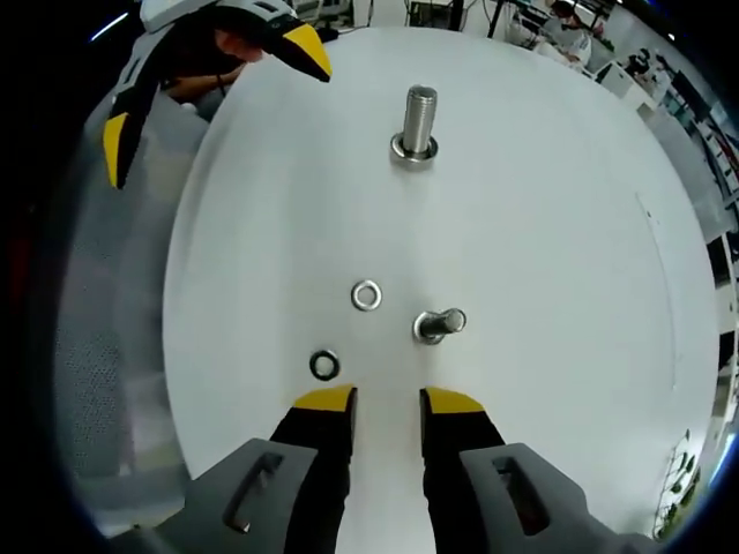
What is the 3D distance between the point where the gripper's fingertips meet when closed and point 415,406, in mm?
24

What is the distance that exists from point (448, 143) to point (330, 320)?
0.175m

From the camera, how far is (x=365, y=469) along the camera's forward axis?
123 mm

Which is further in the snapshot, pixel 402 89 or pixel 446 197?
pixel 402 89

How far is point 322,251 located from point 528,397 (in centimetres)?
17.4

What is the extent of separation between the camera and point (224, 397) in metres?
0.134

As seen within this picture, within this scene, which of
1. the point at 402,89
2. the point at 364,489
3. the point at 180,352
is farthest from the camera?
the point at 402,89

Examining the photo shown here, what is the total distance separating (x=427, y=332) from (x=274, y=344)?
0.096 metres

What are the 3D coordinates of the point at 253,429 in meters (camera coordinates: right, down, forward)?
(-0.085, 0.100, 0.129)

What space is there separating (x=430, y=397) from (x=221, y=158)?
27.1 cm

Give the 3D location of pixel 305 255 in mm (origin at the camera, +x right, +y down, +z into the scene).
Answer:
(-49, -18, 159)

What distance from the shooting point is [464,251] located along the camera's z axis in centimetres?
15.8

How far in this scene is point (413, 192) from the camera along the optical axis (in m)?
0.170

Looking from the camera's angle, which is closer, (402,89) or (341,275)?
(341,275)

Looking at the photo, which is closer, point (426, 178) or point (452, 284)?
point (452, 284)

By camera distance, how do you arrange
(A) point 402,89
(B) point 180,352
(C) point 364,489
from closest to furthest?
(C) point 364,489 < (B) point 180,352 < (A) point 402,89

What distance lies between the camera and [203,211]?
173 mm

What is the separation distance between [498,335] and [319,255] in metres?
0.129

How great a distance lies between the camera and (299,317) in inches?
5.83

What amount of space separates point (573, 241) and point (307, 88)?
32.5 cm

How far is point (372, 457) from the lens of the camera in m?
0.125

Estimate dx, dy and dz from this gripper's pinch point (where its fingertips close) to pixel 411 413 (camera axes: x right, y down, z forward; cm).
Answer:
(1.6, 1.8, 0.7)

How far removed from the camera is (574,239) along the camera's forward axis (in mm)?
162

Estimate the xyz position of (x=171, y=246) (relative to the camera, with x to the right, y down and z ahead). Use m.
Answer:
(-0.194, -0.034, 0.167)

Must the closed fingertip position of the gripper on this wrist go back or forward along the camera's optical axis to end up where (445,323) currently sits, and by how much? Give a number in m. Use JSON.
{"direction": "back", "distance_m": 0.033}

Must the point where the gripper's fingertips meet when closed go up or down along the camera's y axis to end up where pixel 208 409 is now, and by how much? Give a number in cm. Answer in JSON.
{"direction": "down", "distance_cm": 3.2}

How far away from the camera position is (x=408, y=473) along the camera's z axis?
12.1cm
